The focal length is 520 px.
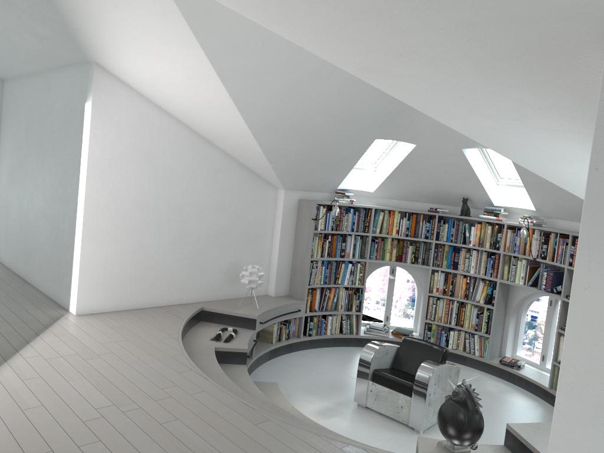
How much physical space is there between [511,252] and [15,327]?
229 inches

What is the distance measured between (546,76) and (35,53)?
17.6ft

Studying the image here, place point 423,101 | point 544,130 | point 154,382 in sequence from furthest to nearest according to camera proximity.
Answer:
point 154,382
point 423,101
point 544,130

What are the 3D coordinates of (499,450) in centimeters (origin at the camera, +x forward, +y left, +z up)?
(388, -147, -178)

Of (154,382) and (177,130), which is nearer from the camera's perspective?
(154,382)

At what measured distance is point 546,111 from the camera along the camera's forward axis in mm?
2960

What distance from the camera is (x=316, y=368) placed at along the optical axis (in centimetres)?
655

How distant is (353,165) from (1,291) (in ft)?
14.8

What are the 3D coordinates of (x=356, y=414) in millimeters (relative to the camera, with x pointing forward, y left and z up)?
(5398, -563, -2102)

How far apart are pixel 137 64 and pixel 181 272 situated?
2.52 meters

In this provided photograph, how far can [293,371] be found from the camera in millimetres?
6372

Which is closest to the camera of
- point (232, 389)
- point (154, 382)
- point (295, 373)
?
point (154, 382)

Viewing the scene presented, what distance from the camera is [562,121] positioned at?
2990 mm

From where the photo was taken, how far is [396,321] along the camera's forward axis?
24.5 metres

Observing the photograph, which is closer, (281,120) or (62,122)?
(281,120)

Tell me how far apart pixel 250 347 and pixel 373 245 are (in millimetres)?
2494

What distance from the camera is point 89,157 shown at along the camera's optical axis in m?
5.35

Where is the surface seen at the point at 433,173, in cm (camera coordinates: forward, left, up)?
(707, -178, 51)

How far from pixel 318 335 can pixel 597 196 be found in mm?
5512

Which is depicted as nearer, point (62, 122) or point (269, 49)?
point (269, 49)

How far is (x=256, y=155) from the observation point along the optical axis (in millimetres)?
6076

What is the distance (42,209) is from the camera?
247 inches

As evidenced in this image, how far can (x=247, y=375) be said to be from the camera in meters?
5.23
